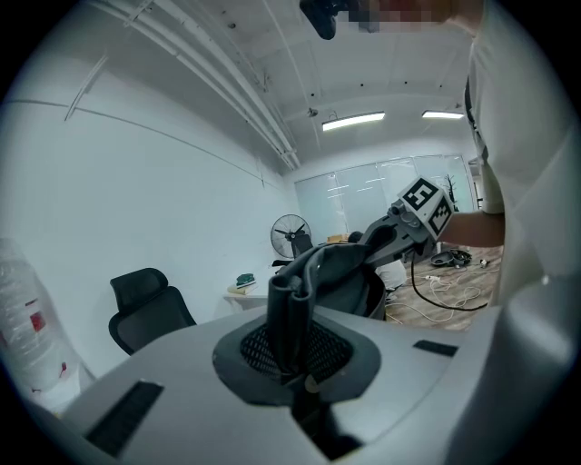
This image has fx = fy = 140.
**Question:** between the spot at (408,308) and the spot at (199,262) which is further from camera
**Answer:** the spot at (408,308)

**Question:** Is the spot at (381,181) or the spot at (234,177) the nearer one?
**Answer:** the spot at (234,177)

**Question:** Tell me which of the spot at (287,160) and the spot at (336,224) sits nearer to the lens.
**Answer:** the spot at (287,160)

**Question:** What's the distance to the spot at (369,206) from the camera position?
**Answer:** approximately 3.13m

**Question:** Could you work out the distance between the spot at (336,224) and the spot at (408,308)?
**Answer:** approximately 2.47m

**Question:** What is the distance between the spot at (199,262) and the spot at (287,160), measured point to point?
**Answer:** approximately 2.83m

